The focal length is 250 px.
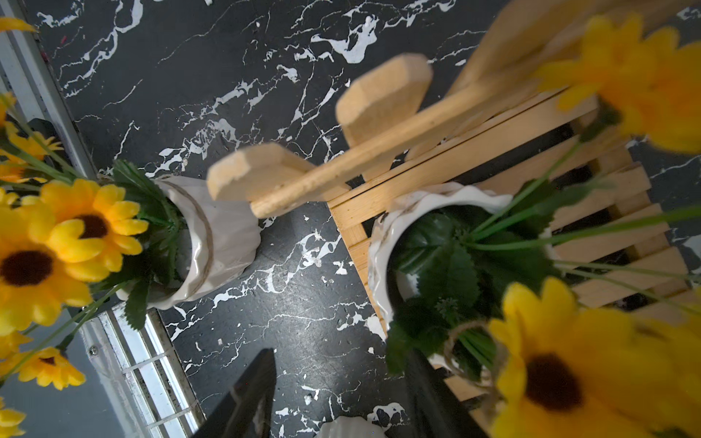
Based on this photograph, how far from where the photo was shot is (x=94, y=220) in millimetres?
100

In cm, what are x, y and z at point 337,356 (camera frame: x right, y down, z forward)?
(-0.2, 11.9, 23.2)

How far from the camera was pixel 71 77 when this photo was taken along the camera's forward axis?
9.89 inches

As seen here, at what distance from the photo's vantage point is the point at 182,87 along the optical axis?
0.233 m

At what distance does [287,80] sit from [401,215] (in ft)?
0.557

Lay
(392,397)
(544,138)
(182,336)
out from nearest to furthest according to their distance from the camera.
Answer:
(544,138), (392,397), (182,336)

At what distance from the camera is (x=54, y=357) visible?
0.406 ft

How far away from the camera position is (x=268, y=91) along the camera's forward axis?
22.1cm

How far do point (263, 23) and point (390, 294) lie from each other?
238mm

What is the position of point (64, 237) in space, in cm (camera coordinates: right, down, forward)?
(-9.4, 0.5, 8.3)

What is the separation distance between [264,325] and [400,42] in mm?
266

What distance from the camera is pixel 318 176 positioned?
7.5 centimetres

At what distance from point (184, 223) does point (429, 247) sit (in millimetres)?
158

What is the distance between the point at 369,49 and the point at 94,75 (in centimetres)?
27.6

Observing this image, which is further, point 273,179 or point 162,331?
point 162,331

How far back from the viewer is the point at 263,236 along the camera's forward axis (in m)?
0.234

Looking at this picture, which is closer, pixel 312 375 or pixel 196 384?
pixel 312 375

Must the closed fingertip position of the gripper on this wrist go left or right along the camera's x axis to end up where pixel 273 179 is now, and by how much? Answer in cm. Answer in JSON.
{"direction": "left", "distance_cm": 1.9}

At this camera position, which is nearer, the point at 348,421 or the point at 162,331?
the point at 348,421

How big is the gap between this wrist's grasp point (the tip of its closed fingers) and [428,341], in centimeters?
3.9

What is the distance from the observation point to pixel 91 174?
0.258 m

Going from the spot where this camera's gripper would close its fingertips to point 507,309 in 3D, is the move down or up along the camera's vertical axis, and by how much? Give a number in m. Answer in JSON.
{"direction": "up", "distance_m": 0.032}

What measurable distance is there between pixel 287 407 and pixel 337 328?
9.5 centimetres

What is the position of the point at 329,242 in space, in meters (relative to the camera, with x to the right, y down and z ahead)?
(-0.010, 0.018, 0.224)

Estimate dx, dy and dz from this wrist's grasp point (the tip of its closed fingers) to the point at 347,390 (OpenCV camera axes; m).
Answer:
(0.006, 0.099, 0.138)

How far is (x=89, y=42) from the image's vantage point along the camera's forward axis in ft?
0.801

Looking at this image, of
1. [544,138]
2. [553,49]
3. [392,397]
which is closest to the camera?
[553,49]
